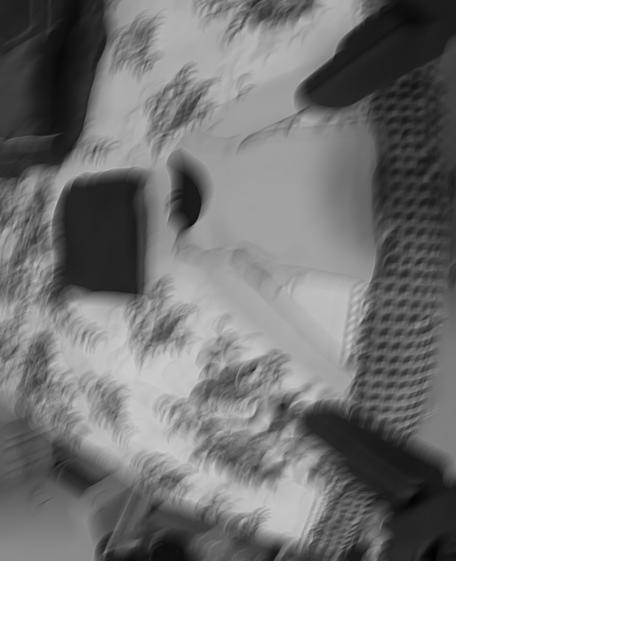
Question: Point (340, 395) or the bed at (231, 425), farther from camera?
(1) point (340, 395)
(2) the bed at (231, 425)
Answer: (2)

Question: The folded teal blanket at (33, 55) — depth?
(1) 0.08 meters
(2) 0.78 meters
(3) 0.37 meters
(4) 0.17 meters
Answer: (2)

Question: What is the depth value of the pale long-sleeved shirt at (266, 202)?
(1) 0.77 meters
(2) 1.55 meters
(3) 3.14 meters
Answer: (1)

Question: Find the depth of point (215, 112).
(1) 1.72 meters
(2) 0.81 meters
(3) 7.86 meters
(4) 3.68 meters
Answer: (2)

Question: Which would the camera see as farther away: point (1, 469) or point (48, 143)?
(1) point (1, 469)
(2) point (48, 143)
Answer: (1)

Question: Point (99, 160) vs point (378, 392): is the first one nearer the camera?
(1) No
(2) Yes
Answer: (1)

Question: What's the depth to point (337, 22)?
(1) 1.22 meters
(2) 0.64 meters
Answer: (2)

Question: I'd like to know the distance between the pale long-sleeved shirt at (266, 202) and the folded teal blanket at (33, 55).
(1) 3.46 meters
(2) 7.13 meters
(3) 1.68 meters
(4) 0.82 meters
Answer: (4)

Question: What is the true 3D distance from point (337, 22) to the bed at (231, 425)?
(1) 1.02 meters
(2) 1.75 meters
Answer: (1)

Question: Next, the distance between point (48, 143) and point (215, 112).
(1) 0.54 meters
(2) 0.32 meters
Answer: (1)

